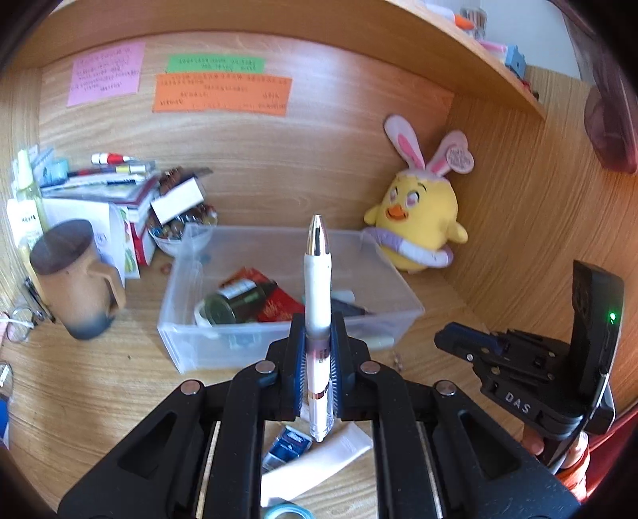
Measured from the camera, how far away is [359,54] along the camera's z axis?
288mm

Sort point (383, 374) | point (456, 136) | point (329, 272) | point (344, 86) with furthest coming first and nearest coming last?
point (456, 136) → point (344, 86) → point (329, 272) → point (383, 374)

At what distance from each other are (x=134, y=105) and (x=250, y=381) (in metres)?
0.403

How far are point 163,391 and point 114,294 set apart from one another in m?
0.106

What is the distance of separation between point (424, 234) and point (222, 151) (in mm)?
339

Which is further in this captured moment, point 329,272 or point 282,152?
point 282,152

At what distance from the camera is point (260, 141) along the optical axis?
0.345m

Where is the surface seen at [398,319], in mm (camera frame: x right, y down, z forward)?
(81, 63, 236)

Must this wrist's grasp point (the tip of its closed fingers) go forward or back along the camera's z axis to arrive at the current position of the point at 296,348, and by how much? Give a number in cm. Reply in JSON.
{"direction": "back", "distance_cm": 4.4}

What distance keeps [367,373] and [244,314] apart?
170 millimetres

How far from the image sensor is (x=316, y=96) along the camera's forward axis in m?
0.323

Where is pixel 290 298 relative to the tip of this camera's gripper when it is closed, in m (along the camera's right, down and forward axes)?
(-0.035, 0.015, 0.169)

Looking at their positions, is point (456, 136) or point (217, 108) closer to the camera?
point (217, 108)

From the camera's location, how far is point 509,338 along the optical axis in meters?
0.156

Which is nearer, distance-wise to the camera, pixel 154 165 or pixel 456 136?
pixel 154 165

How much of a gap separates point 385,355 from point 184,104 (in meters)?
0.442

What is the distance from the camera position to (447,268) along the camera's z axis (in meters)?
0.436

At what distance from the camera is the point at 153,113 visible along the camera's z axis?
255 millimetres

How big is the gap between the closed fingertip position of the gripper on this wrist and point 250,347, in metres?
0.105

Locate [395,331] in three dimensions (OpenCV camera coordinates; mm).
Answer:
(86, 82, 256)

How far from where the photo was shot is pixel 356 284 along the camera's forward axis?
375mm

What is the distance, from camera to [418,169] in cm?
38.6

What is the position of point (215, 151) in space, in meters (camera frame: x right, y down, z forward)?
(-0.160, -0.165, 0.331)

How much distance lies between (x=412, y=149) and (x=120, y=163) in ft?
1.589

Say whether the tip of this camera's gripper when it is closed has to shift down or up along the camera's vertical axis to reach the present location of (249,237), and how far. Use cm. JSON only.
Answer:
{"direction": "up", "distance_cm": 6.2}

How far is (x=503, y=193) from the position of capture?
305 mm

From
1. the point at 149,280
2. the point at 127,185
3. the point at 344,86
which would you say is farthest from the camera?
the point at 344,86
